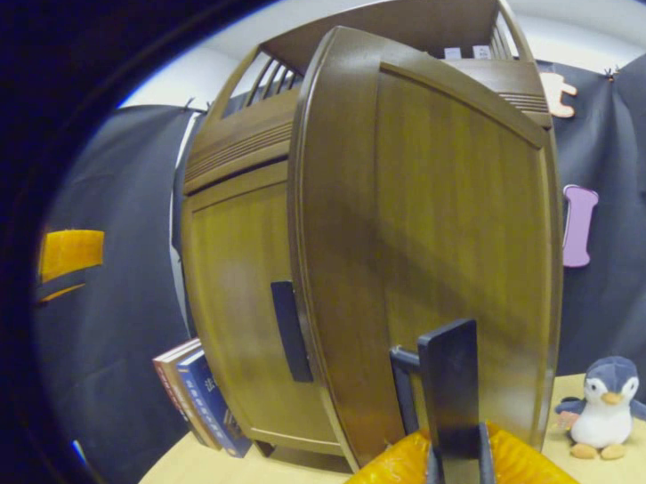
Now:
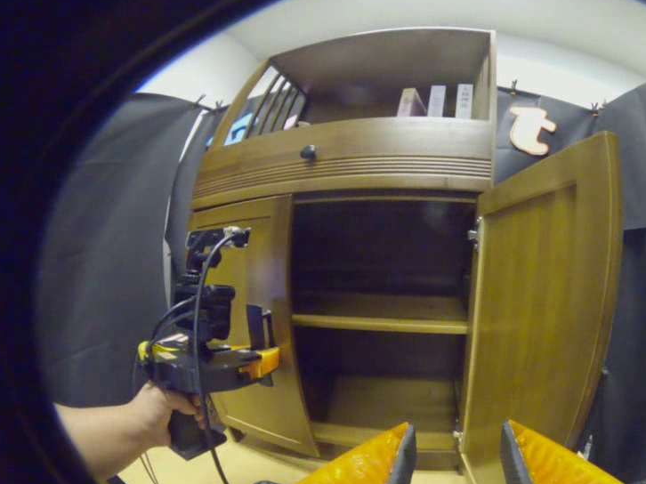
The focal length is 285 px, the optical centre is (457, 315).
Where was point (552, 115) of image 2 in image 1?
[569, 79]
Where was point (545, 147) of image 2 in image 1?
[570, 109]
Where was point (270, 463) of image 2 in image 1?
[308, 479]
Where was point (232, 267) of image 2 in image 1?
[237, 247]
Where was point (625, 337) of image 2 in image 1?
out of view
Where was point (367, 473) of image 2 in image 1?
on the gripper
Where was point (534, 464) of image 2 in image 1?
on the gripper
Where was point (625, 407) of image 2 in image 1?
out of view
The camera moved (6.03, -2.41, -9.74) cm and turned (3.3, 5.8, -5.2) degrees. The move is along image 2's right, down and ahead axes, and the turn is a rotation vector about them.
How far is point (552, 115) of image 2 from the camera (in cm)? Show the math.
Same point in image 1: (569, 79)
Lens distortion: too large to triangulate
Depth by eye ≈ 90.8 cm
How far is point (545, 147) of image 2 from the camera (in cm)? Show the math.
Same point in image 1: (570, 109)
Lens distortion: too large to triangulate
Depth by eye ≈ 91.8 cm
